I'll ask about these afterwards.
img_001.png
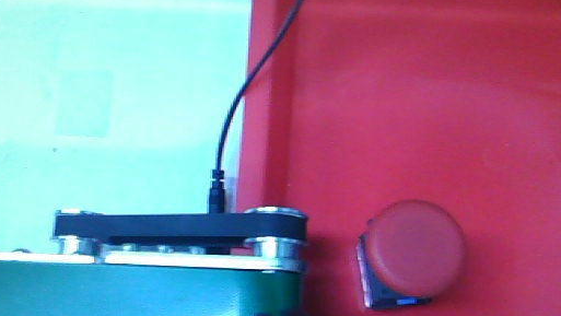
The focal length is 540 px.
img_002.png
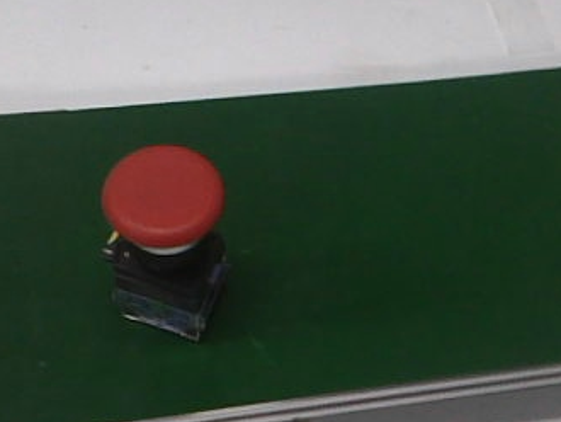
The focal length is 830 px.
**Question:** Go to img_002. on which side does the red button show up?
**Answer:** Left.

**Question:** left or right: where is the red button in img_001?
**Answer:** Right.

